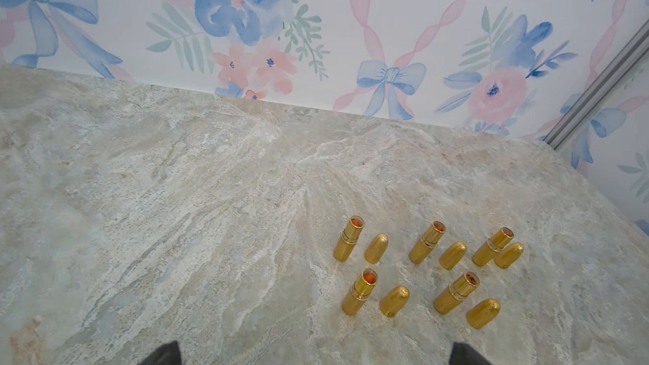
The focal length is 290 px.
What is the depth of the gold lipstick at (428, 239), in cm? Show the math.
Real size ≈ 6.0 cm
Opposite edges: (411, 261), (442, 223)
Apparent size = √((442 − 411)² + (261 − 223)²) = 49 px
Depth = focal length × real size ÷ apparent size = 290 × 6.0 ÷ 49 = 35.5 cm
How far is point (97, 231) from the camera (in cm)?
28.7
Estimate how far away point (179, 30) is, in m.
0.461
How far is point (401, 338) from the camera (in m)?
0.290
